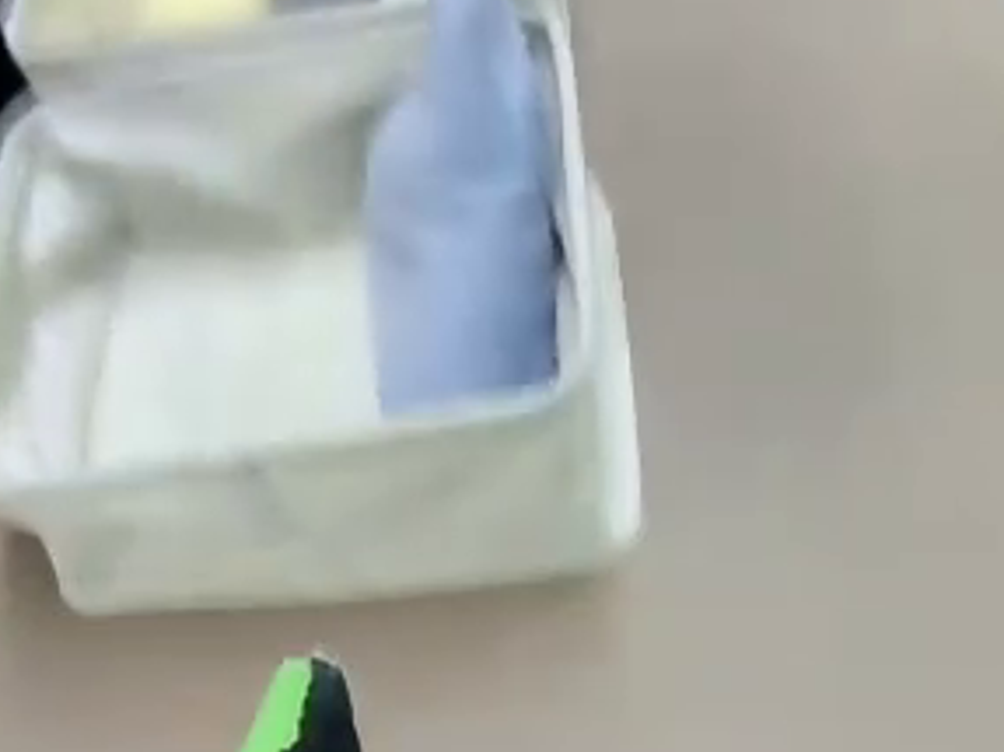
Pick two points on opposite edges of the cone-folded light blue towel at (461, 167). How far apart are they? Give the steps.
Real size ≈ 8.0 cm
Opposite edges: (369, 172), (551, 163)
Apparent size = √((551 - 369)² + (172 - 163)²) = 182 px
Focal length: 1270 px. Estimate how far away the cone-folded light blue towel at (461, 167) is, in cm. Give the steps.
Distance from the camera = focal length × real size / apparent size = 1270 × 8.0 / 182 = 55.8 cm
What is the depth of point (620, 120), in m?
0.70
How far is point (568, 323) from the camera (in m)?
0.51
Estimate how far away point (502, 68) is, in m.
0.51
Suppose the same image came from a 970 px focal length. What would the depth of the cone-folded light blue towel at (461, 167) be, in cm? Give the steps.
Distance from the camera = focal length × real size / apparent size = 970 × 8.0 / 182 = 42.6 cm
